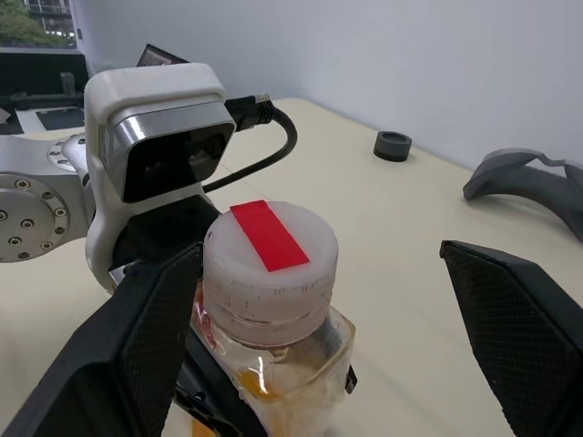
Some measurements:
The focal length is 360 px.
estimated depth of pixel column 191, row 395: 111 mm
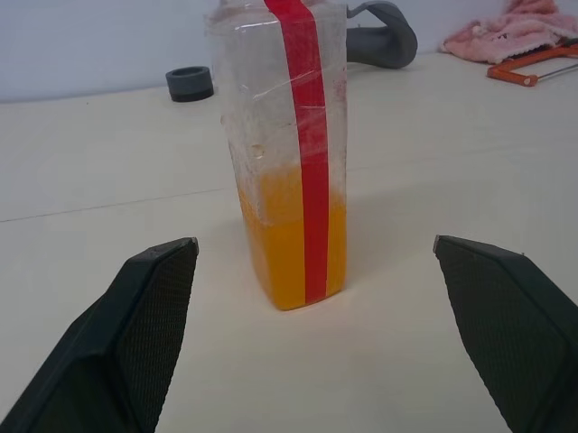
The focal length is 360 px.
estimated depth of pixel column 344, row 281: 191 mm
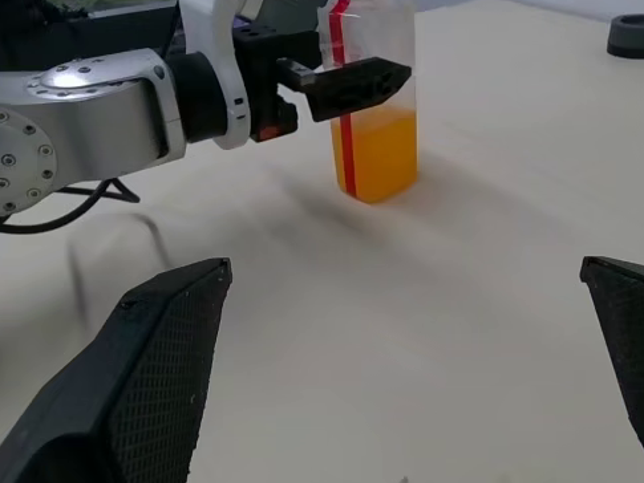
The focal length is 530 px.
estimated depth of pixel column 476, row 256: 317 mm
